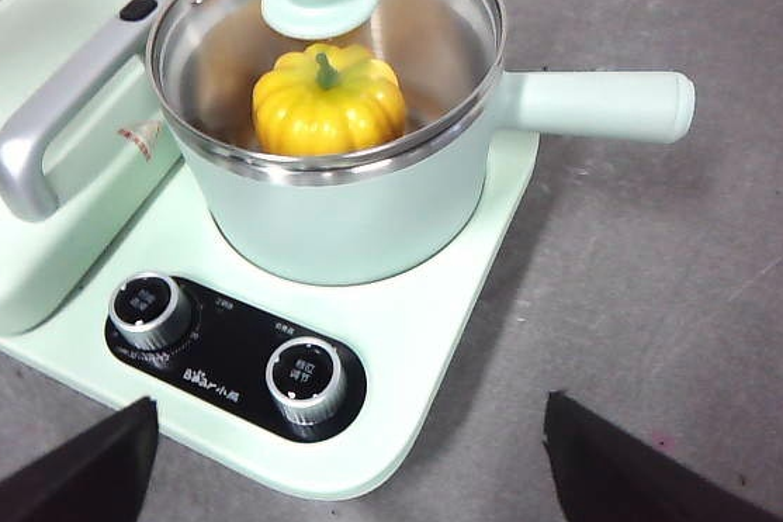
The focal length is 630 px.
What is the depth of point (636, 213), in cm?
38.4
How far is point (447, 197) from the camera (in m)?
0.29
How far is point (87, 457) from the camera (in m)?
0.10
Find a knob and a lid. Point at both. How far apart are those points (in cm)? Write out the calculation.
Knob: at (151, 314), depth ≈ 29.1 cm
Lid: at (432, 26), depth ≈ 30.3 cm
Offset in the image plane ≈ 18.9 cm
Depth offset = 30.3 − 29.1 = 1.2 cm
Straight-line distance = √(offset in the image plane² + depth offset²) = √(18.9² + 1.2²) = 18.9 cm
